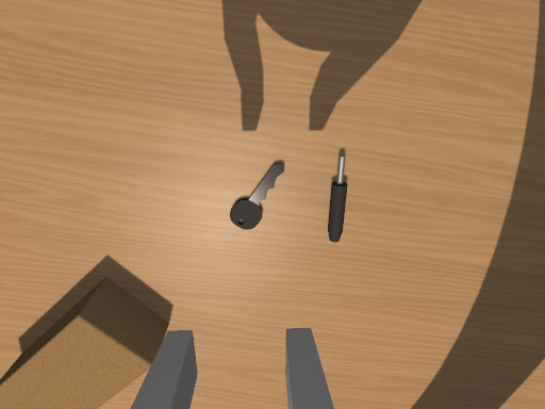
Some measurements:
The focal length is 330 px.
depth at the key at [251, 203] ... 206 millimeters
depth of the box at [86, 354] ... 205 millimeters
depth to pixel [510, 230] ... 222 millimeters
